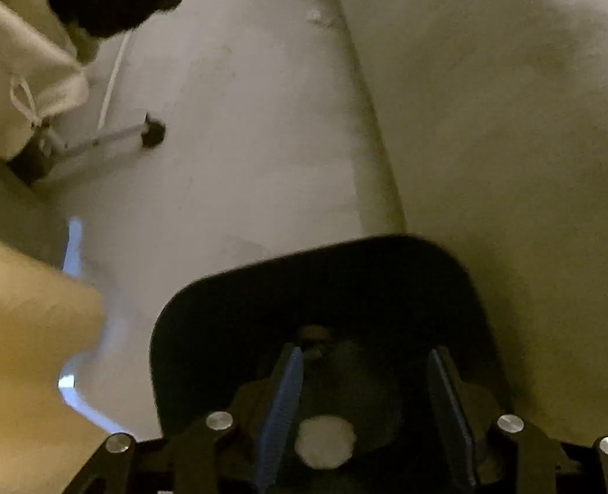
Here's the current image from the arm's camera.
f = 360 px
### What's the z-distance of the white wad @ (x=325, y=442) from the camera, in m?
0.400 m.

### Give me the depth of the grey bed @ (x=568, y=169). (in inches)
6.2 in.

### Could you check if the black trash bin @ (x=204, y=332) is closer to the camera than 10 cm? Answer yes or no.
No.

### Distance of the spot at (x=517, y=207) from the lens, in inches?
8.0 in.

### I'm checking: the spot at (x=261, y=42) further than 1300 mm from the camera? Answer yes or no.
No.

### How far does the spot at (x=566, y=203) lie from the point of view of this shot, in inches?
6.3 in.

